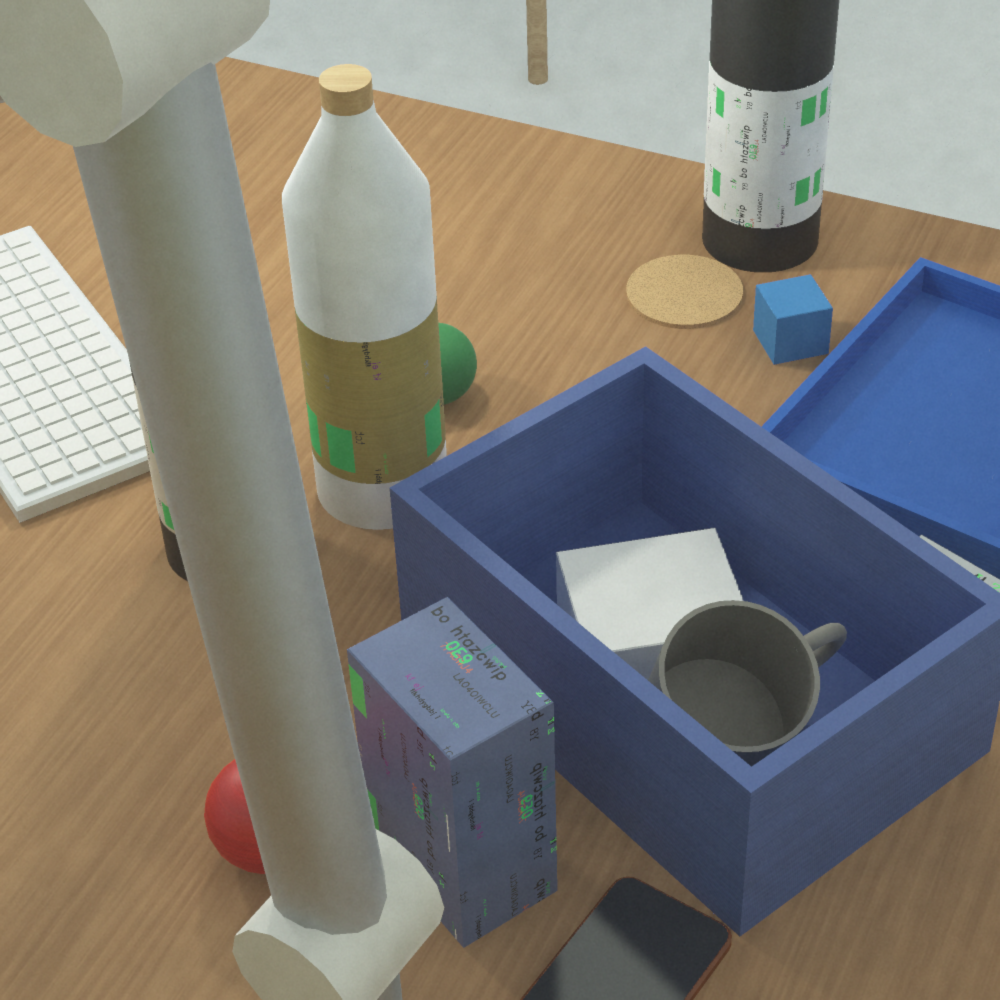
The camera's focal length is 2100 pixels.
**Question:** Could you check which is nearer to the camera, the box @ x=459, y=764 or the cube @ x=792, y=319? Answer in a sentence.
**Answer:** The box is nearer.

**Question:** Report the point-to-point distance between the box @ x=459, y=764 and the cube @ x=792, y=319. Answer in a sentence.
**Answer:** It's about 0.55 m.

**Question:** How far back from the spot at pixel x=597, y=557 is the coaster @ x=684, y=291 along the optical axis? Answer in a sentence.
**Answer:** The coaster @ x=684, y=291 is farther by 0.27 m.

